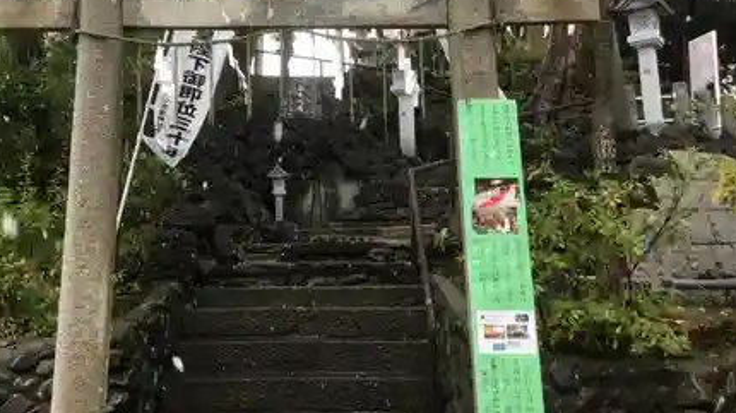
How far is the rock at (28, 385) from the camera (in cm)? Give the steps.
Edge pixels: (13, 383), (47, 383)
Real size ≈ 25.6 cm
Apparent size = 47 − 13 = 34 px
Focal length ≈ 770 px
Depth = focal length × real size / apparent size = 770 × 25.6 / 34 = 579.8 cm
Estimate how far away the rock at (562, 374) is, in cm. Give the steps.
Edge pixels: (564, 359), (564, 391)
Real size ≈ 22.1 cm
Apparent size = 391 − 359 = 32 px
Depth = focal length × real size / apparent size = 770 × 22.1 / 32 = 531.8 cm
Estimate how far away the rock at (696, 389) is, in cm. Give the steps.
Edge pixels: (675, 395), (712, 395)
Real size ≈ 24.5 cm
Apparent size = 712 − 675 = 37 px
Depth = focal length × real size / apparent size = 770 × 24.5 / 37 = 509.9 cm
